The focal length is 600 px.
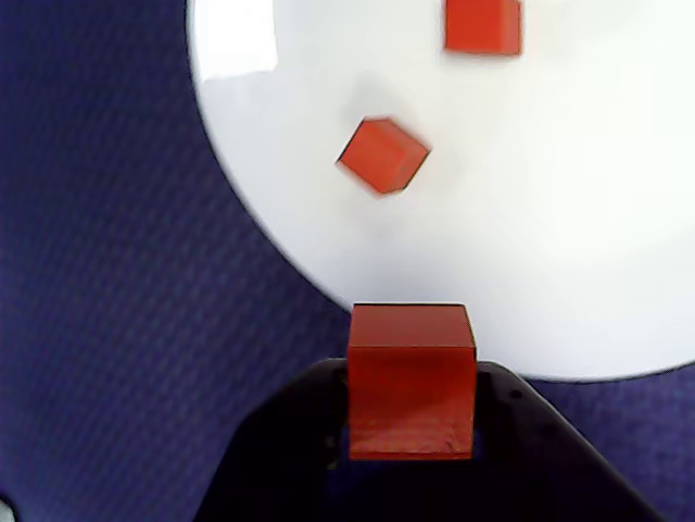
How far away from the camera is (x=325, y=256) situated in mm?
238

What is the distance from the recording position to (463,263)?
0.760ft

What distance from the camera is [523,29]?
20.8 centimetres

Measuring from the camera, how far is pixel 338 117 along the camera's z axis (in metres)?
0.236

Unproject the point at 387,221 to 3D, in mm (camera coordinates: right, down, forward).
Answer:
(-1, -14, 237)

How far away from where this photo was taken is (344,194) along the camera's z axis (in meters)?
0.237

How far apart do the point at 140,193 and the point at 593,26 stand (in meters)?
0.200

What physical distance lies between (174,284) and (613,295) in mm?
179

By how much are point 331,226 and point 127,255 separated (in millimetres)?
96

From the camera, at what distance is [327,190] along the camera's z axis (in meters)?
0.237

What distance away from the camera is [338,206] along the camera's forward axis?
0.779 feet

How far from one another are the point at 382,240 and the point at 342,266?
1.9 cm

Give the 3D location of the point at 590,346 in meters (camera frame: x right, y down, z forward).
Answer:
(0.075, 0.033, 0.212)

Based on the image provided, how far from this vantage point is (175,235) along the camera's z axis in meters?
0.238

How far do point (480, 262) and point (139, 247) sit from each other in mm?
147

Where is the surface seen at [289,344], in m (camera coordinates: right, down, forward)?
(-0.040, 0.034, 0.232)

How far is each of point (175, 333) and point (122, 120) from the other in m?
0.099

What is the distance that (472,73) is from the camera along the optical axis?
222 mm
